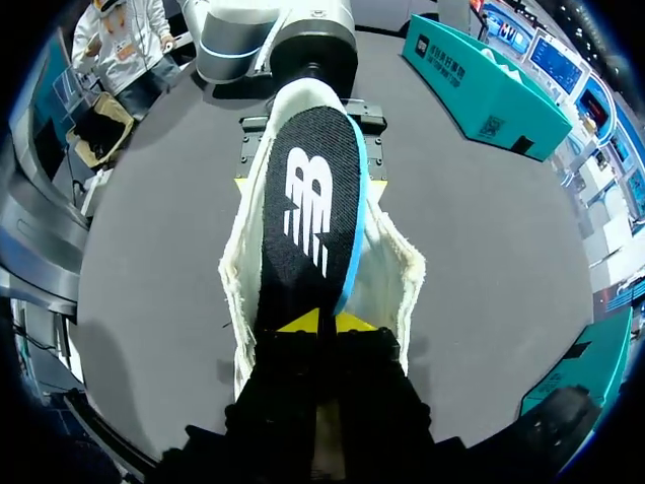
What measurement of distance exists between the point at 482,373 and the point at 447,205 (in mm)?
196

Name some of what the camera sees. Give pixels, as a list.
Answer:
- insole [307,201]
- shoe [404,283]

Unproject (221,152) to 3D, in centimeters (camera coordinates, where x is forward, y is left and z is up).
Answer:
(23.2, 12.7, 11.1)

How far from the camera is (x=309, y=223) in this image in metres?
0.108

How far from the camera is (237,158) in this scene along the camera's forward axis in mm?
228

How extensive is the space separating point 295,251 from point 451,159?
0.261m

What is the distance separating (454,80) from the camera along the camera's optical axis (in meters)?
0.242

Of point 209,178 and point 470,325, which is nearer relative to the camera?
point 470,325

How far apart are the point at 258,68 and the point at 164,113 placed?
26.6cm

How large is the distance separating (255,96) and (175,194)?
0.664 feet

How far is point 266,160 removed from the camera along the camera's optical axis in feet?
0.394

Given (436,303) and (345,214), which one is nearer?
(345,214)

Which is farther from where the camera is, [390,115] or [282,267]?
[390,115]

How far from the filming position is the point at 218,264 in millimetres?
183

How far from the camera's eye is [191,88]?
306 millimetres

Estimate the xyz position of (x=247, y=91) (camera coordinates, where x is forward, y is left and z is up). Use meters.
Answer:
(0.285, 0.129, 0.254)

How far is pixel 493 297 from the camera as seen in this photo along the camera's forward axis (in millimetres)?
177

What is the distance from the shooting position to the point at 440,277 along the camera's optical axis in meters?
0.185
